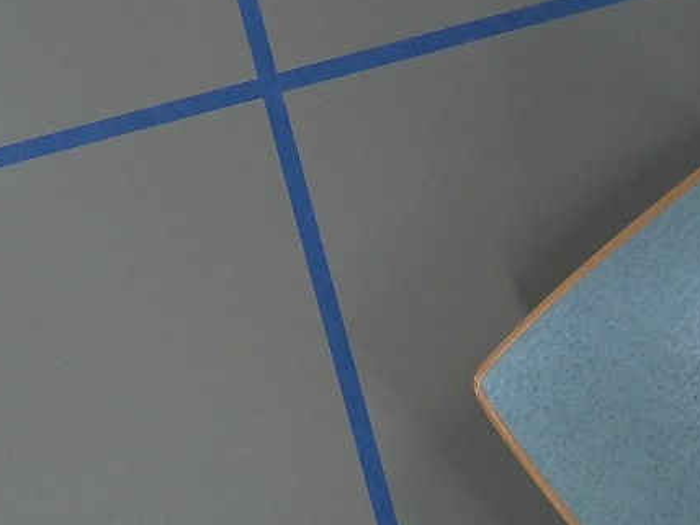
Please verify whether the lens is less than 0.8 m from the spot at (591, 484).
a: No
b: Yes
Answer:
b: Yes
depth from camera for the spot at (298, 422)
a: 0.598 m
b: 0.383 m
Answer:
b: 0.383 m
The spot at (483, 54) is how far from the camera?
a: 1.687 m
b: 0.390 m
c: 0.811 m
Answer:
b: 0.390 m
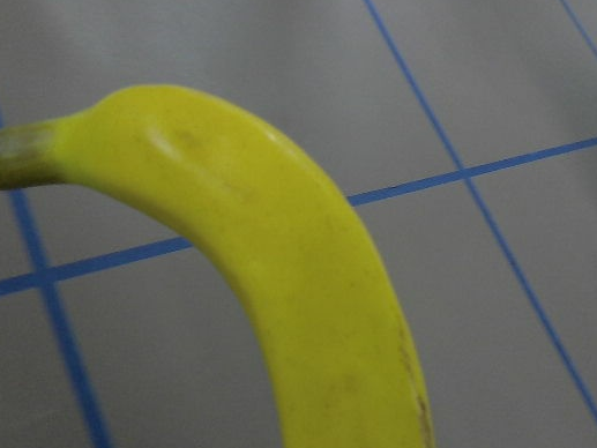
Please verify whether the lens is less than 1.2 m from the spot at (478, 5).
a: Yes
b: No
Answer:
a: Yes
depth from camera for the spot at (10, 211)
a: 0.245 m
b: 0.538 m
c: 0.363 m
Answer:
c: 0.363 m
The spot at (551, 420) is how far from the camera?
a: 0.222 m
b: 0.449 m
Answer:
b: 0.449 m
